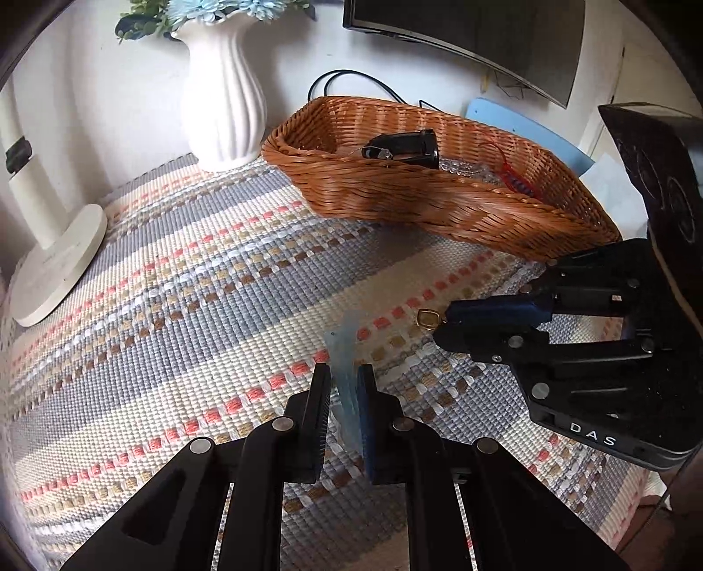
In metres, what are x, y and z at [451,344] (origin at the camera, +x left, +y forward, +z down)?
(-0.056, 0.134, 0.023)

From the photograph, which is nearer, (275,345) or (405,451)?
(405,451)

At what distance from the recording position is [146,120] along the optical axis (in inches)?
8.14

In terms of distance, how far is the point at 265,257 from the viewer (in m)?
0.175

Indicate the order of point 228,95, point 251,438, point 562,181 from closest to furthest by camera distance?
point 251,438 < point 228,95 < point 562,181

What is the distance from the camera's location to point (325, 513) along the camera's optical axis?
3.57 inches

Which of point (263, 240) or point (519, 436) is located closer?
point (519, 436)

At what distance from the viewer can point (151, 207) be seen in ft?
0.684

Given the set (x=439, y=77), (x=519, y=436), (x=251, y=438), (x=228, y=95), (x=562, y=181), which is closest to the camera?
(x=251, y=438)

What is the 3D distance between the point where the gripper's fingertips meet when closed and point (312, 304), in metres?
0.045

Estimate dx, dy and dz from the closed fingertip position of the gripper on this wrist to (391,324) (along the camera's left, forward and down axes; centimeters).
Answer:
(-2.6, 2.0, -2.1)

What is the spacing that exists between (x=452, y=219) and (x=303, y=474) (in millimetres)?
176

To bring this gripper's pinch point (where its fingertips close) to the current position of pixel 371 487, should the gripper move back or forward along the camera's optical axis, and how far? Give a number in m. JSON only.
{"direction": "back", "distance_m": 0.031}

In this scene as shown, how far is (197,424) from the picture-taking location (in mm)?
108

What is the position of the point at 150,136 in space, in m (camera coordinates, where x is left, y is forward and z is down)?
(0.245, 0.226, -0.205)

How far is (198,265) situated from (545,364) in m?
0.205

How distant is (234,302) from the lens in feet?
0.499

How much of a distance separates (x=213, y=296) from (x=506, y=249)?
219 millimetres

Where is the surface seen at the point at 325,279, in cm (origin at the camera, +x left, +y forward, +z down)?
(1.2, 16.8, -1.3)

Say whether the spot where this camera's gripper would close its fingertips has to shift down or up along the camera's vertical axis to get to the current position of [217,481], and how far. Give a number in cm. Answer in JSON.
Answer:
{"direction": "down", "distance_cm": 1.7}

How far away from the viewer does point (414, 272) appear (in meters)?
0.176

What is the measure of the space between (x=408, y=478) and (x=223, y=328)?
122 mm

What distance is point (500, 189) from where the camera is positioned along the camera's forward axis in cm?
13.2

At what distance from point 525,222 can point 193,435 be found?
231 millimetres

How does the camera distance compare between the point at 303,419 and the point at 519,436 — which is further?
the point at 519,436

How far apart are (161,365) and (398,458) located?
131 millimetres

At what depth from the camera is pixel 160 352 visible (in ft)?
0.417
